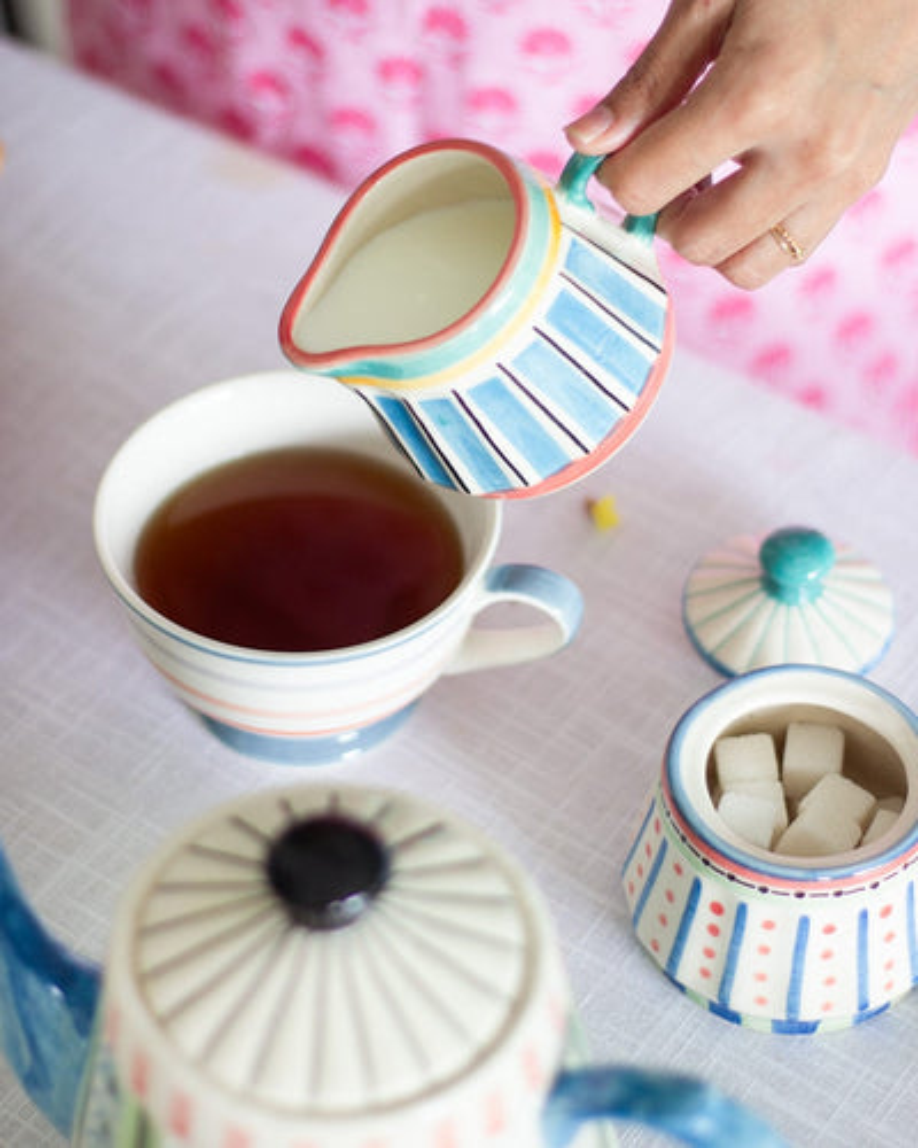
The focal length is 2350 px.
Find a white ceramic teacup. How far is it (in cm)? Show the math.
Position in the image: (310, 680)
Endpoints: (118, 455), (517, 662)
Size in pixels = sqrt((517 - 118)^2 + (662 - 455)^2) = 449 px
True size ≈ 11.9 cm
Distance = focal length * true size / size in pixels = 2350 * 11.9 / 449 = 62.3 cm
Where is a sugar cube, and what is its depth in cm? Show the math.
Position in the image: (818, 834)
Endpoints: (776, 841), (859, 830)
Size in pixels = sqrt((859 - 776)^2 + (841 - 830)^2) = 84 px
True size ≈ 2.1 cm
Distance = focal length * true size / size in pixels = 2350 * 2.1 / 84 = 58.8 cm
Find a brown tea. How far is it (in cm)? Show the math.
Position in the image: (299, 552)
Endpoints: (136, 559), (460, 545)
Size in pixels = sqrt((460 - 136)^2 + (559 - 545)^2) = 324 px
True size ≈ 9.1 cm
Distance = focal length * true size / size in pixels = 2350 * 9.1 / 324 = 66.0 cm
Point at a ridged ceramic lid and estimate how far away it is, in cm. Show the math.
Position in the image: (788, 604)
Endpoints: (685, 598), (891, 609)
Size in pixels = sqrt((891 - 685)^2 + (609 - 598)^2) = 206 px
True size ≈ 5.9 cm
Distance = focal length * true size / size in pixels = 2350 * 5.9 / 206 = 67.3 cm
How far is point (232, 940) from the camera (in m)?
0.449
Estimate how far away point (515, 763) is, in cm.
65.6
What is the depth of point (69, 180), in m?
0.831
